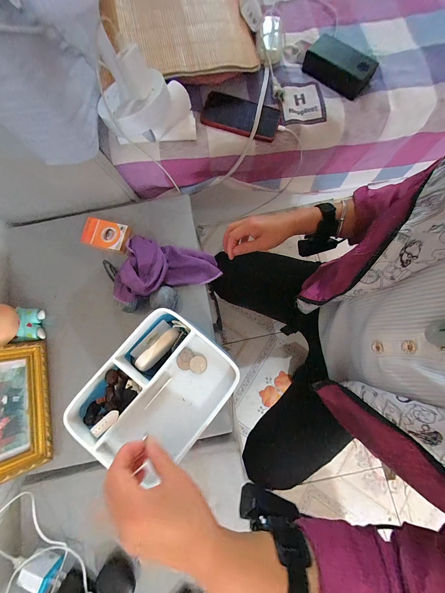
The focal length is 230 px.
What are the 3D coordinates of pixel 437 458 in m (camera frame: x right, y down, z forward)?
(0.180, 0.136, 0.191)

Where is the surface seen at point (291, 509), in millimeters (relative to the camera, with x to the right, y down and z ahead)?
(83, 258, 275)

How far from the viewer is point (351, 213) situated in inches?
15.40

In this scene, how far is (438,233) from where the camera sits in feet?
0.655

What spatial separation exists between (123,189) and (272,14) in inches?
20.71

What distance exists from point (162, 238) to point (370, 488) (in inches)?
39.84

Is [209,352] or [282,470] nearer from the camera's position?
[209,352]

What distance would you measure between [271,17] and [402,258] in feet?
2.167

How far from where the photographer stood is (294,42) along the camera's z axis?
1.736ft

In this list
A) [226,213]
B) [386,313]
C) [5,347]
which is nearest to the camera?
[386,313]

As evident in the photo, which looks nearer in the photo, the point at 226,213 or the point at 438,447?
the point at 438,447

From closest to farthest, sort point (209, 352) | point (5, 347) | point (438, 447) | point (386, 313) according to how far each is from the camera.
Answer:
point (438, 447), point (386, 313), point (209, 352), point (5, 347)

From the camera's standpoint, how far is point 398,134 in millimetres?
532

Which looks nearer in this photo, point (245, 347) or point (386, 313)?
point (386, 313)

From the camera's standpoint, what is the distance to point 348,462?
0.779 metres

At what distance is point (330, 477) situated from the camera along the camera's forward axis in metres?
0.769

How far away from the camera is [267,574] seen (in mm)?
200

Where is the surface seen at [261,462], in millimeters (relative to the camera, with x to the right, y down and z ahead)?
(88, 377, 518)

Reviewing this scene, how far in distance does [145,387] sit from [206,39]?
0.694 meters

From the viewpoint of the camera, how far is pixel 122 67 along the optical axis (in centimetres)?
34.3

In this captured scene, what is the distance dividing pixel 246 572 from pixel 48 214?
0.636 meters

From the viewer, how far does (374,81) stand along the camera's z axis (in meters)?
0.483

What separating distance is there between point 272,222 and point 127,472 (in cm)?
40.3
